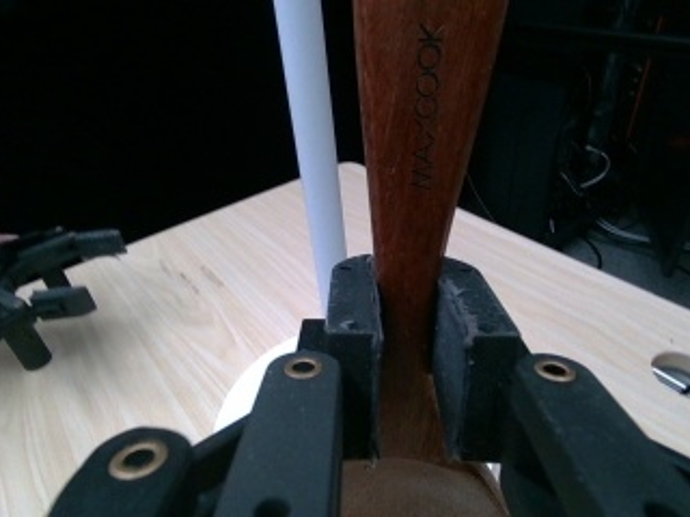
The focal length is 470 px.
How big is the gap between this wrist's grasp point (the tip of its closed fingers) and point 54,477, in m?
0.36

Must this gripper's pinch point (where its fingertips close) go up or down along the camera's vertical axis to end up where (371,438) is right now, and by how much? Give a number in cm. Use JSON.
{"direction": "down", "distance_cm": 2.3}

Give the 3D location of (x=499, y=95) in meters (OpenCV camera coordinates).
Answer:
(0.449, -0.473, 1.348)

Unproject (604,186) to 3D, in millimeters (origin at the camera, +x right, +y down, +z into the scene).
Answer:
(896, -249, 1588)

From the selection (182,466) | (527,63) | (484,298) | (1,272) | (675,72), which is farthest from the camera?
(675,72)

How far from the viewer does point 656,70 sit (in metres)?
1.52

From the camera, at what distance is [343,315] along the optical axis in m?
0.08

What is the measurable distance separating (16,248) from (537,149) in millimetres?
1302

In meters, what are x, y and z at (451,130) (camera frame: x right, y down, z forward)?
(0.016, -0.019, 0.070)

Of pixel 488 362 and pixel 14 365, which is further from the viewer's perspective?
pixel 14 365

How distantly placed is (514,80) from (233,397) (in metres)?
1.23

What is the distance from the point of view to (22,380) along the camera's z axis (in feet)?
1.42

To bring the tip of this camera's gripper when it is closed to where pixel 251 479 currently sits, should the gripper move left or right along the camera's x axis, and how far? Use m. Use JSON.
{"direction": "left", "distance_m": 0.021}

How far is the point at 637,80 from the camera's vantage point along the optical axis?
59.90 inches

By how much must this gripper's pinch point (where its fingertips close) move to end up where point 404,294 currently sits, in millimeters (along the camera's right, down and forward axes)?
(0, 0, -25)

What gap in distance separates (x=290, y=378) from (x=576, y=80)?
145.1cm

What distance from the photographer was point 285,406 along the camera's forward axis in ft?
0.20

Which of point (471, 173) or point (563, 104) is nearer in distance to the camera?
point (563, 104)

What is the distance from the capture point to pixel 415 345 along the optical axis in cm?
9.2

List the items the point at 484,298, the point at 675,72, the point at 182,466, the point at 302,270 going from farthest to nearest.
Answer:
the point at 675,72, the point at 302,270, the point at 484,298, the point at 182,466

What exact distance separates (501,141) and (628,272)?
604 millimetres

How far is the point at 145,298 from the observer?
51.8 centimetres

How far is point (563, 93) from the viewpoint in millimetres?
1232

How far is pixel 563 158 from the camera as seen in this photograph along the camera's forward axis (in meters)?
1.42

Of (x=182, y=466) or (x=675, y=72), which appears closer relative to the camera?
(x=182, y=466)

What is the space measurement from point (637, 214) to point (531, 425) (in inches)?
77.97

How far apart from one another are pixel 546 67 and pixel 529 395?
1370 mm
